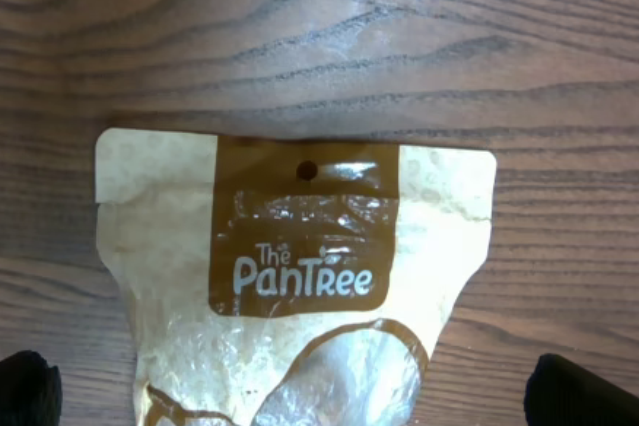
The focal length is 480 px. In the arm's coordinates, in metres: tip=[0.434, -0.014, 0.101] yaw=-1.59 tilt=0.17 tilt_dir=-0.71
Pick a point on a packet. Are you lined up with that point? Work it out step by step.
Packet: at (293, 250)
Where the gripper would land: (251, 234)
Gap right in the image ≈ 0.015 m
Gap up in the image ≈ -0.006 m
Image right, in the arm's axes = (cos(yaw), sin(yaw)) = (cos(-1.59), sin(-1.59)) = (-0.019, -1.000)
Image up, in the arm's axes = (-sin(yaw), cos(yaw)) = (1.000, -0.019)
Move = gap right × image right + gap up × image up = 0.015 × (-0.019, -1.000) + (-0.006) × (1.000, -0.019) = (-0.006, -0.015) m
Goal = tip + move = (0.434, -0.014) + (-0.006, -0.015) = (0.428, -0.029) m
Distance to move = √((-0.006)² + (-0.015)²) = 0.016 m
Lined up (within 0.02 m)? 0.016 < 0.02, so yes
